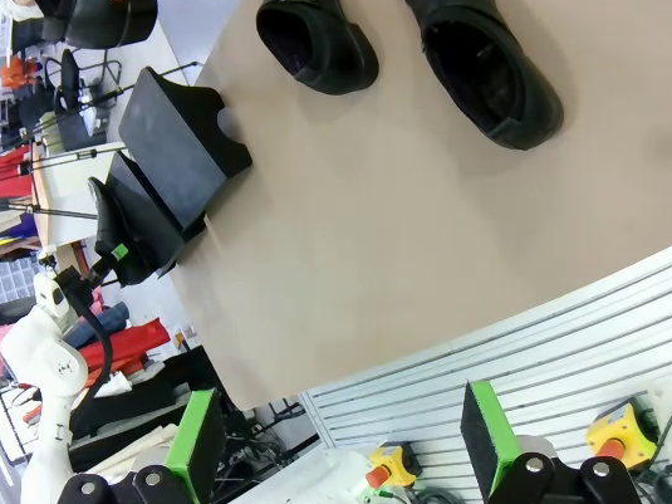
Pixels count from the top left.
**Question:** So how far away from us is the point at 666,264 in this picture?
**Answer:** approximately 17.3 inches

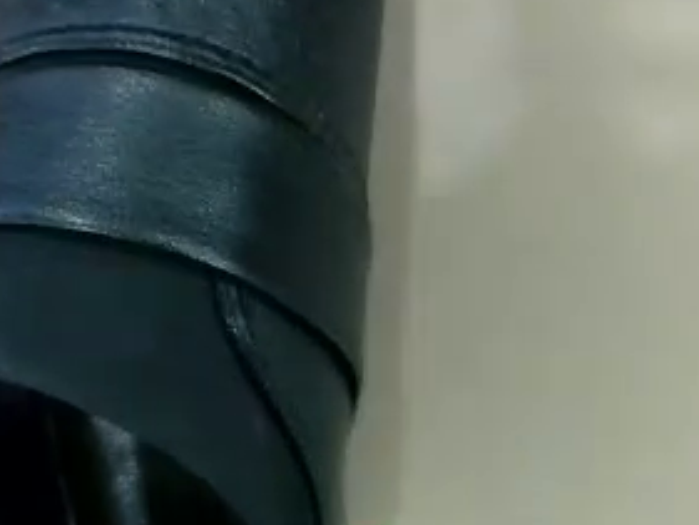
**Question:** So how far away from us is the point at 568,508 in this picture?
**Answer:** approximately 7.9 inches

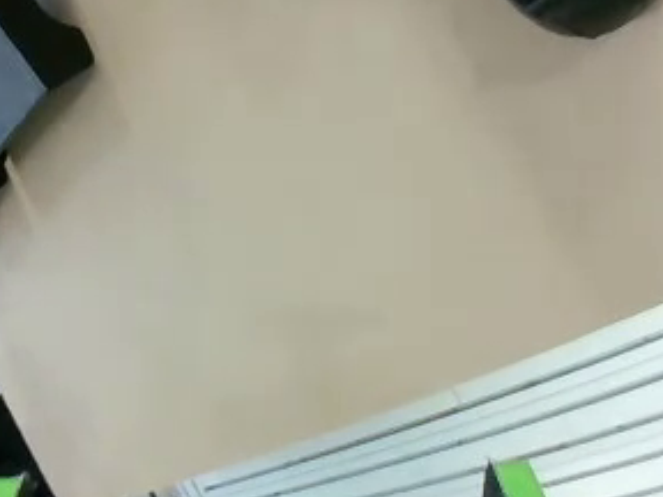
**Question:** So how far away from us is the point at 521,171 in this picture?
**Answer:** approximately 18.9 inches

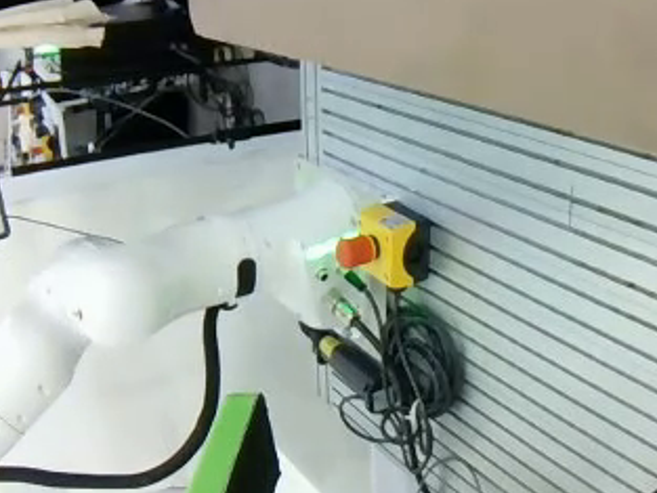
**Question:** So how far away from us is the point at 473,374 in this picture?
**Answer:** approximately 34.5 inches

